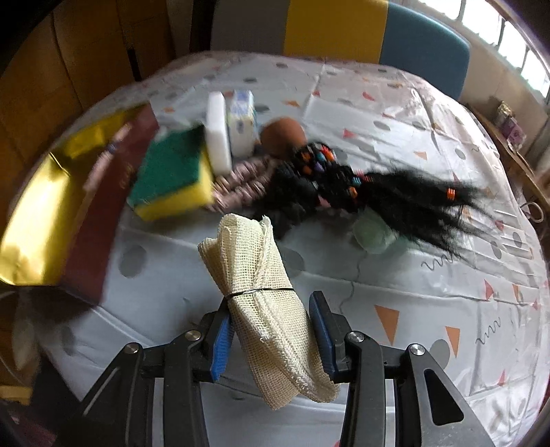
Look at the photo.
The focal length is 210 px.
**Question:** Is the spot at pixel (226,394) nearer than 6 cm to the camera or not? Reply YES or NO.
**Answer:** NO.

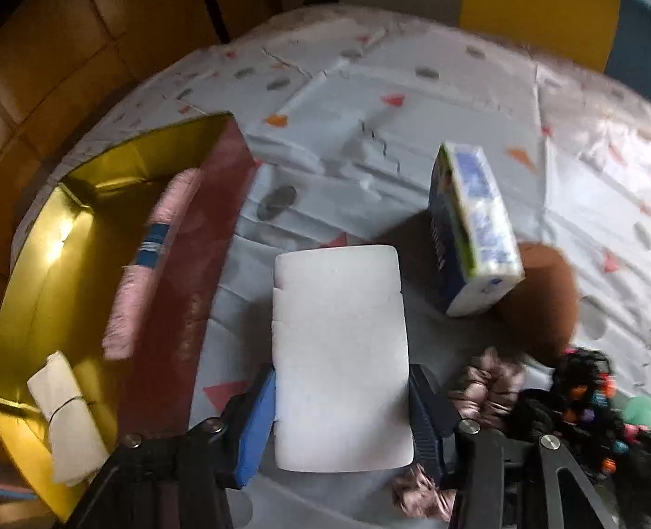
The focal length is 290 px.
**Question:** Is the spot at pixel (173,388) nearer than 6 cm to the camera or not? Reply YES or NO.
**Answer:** NO.

